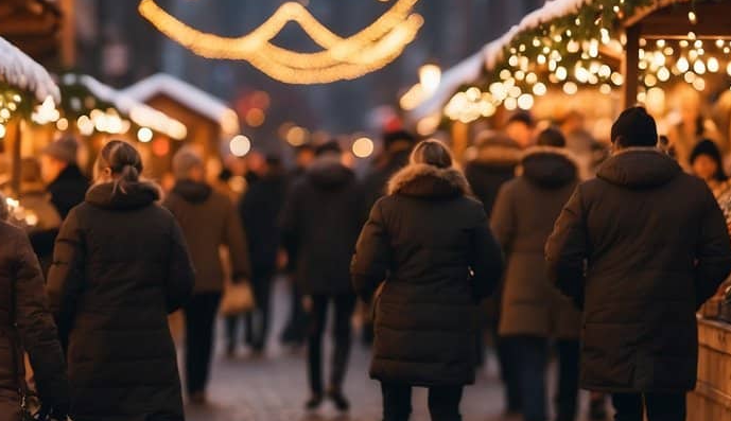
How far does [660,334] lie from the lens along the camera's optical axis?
10.2 metres

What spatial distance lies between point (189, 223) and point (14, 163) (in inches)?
112

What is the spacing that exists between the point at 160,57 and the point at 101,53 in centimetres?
2306

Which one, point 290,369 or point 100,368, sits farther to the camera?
point 290,369

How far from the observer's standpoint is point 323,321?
56.5 ft

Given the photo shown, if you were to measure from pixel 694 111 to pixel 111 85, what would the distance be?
37477 millimetres

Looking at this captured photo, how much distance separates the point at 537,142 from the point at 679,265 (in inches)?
211

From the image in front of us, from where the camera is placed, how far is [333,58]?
111ft

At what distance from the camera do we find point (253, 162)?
39182 millimetres

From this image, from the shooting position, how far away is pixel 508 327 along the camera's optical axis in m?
15.0

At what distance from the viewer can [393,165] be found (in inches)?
722

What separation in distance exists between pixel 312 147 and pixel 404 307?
1438 cm

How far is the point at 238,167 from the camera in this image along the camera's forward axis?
40007mm

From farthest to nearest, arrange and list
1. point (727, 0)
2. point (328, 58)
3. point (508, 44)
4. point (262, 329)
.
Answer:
point (328, 58)
point (262, 329)
point (508, 44)
point (727, 0)

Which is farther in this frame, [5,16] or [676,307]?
[5,16]

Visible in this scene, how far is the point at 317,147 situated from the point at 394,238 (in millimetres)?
8817

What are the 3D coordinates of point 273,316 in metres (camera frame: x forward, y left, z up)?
(32.42, 1.42, -1.64)

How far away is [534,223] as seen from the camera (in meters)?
15.0

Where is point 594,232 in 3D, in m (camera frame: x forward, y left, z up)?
(10.44, -1.13, -0.11)

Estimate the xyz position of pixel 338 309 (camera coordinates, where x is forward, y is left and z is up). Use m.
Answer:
(17.38, 0.22, -0.82)

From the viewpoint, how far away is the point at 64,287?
32.0 ft

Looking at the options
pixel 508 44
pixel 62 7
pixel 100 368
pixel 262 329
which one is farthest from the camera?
pixel 262 329

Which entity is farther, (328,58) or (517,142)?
(328,58)
